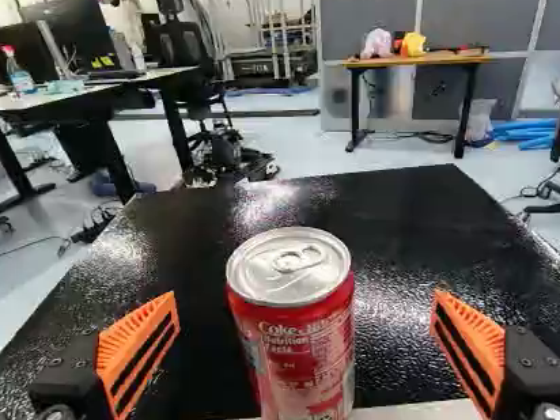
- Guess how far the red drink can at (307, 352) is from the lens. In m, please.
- The red drink can at (307, 352) sits about 0.13 m away.
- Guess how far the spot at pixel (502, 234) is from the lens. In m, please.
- The spot at pixel (502, 234) sits about 0.31 m away.
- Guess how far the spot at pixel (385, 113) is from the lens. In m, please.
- The spot at pixel (385, 113) sits about 3.02 m away.
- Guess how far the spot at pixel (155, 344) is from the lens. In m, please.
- The spot at pixel (155, 344) sits about 0.16 m away.
